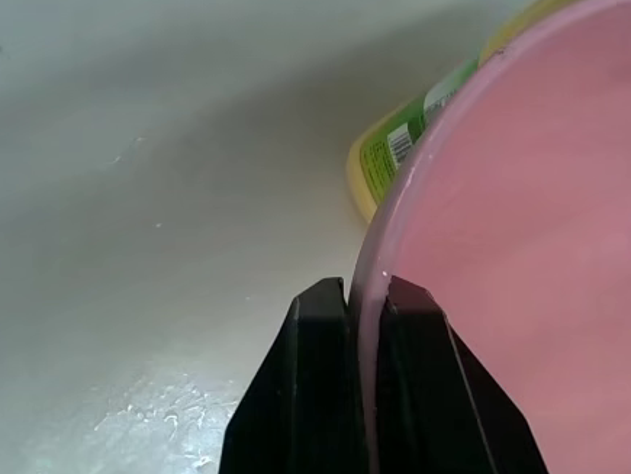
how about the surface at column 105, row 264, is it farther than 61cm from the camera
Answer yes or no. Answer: no
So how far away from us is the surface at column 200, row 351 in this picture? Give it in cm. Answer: around 25.9cm
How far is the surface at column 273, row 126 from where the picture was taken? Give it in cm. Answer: around 27.9cm
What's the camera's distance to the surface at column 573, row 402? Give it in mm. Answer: around 138mm
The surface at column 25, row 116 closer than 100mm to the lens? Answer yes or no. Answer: no
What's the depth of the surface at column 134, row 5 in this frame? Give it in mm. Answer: around 266mm
